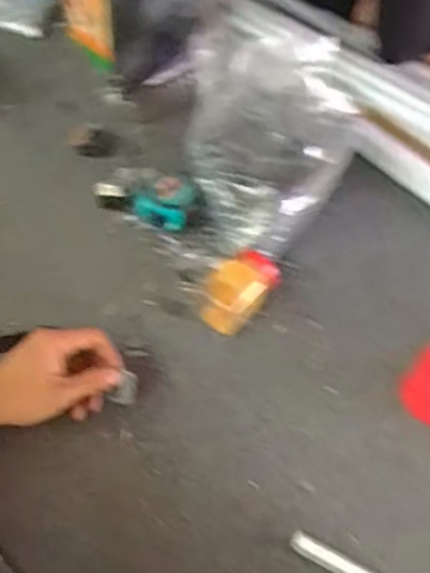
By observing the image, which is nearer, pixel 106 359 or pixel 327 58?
pixel 106 359

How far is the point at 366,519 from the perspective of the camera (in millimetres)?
573

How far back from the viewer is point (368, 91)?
78.0 centimetres

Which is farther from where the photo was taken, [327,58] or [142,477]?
[327,58]

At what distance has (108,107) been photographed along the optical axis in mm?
921

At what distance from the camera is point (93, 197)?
31.98 inches

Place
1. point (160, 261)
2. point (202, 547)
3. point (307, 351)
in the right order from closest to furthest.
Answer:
point (202, 547) < point (307, 351) < point (160, 261)

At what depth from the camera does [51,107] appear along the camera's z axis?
36.92 inches

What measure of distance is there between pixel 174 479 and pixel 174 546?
0.202ft

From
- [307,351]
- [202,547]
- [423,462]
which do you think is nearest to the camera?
[202,547]

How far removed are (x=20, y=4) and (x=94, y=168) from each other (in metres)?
0.374

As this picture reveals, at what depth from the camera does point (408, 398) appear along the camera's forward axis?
2.115ft

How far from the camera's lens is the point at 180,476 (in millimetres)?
590

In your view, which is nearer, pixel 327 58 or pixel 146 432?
pixel 146 432

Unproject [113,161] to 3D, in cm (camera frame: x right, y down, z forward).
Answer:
(-13.2, -15.8, 85.9)

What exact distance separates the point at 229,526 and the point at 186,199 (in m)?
0.374

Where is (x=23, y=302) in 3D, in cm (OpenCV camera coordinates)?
(-21.4, 1.9, 71.4)

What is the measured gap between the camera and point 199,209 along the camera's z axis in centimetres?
76.4

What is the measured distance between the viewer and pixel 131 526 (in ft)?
1.839

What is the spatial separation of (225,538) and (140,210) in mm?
402

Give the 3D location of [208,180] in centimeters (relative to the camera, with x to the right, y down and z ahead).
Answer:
(-0.9, -11.8, 76.0)

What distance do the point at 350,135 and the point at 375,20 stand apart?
313 millimetres

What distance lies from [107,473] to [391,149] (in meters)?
0.516
